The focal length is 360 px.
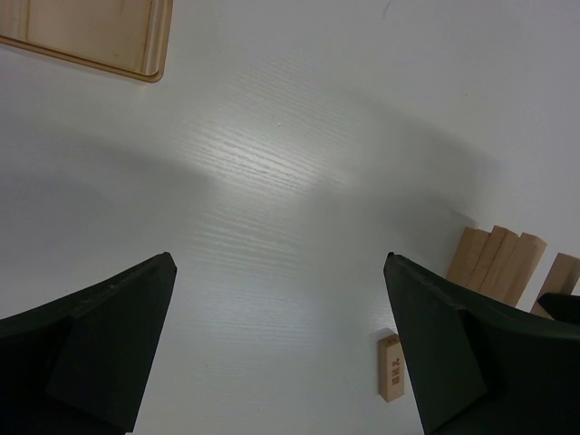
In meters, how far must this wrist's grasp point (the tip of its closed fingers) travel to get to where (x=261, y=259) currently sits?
0.150

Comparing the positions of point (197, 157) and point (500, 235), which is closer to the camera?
point (197, 157)

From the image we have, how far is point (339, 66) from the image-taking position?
11.25 inches

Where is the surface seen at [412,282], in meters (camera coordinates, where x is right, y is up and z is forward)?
(0.038, -0.021, 0.114)

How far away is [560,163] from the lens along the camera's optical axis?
0.445m

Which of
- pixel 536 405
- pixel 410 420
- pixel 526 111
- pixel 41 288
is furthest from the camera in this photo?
pixel 410 420

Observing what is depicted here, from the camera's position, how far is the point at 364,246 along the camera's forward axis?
0.341 meters

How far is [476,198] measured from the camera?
1.288 ft

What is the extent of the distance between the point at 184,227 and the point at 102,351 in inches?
6.90

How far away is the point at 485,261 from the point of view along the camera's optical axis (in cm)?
37.0

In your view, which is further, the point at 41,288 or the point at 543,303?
the point at 543,303

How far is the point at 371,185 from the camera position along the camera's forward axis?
1.073 ft

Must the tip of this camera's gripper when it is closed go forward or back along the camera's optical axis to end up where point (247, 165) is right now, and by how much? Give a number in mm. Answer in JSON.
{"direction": "forward", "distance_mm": 124}

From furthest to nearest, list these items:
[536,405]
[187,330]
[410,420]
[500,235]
[410,420], [500,235], [187,330], [536,405]

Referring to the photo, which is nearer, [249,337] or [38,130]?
[38,130]

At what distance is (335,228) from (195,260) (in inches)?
4.95

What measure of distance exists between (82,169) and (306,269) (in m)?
0.191

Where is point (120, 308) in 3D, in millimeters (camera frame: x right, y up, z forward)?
(-50, -26, 102)

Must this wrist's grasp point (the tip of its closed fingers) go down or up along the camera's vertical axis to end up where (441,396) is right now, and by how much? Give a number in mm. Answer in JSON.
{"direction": "down", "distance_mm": 29}

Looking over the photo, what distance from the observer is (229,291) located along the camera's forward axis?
0.292 m

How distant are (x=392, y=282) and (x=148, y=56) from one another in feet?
0.672

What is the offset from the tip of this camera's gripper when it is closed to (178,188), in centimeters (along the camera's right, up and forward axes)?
(-7.6, 4.0, 10.6)

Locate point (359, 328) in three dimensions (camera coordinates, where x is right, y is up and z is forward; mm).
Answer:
(68, -113, 364)

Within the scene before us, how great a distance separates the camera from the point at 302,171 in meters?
0.294

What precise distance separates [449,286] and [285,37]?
227 mm

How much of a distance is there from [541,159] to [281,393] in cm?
40.3

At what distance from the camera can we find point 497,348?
6.8cm
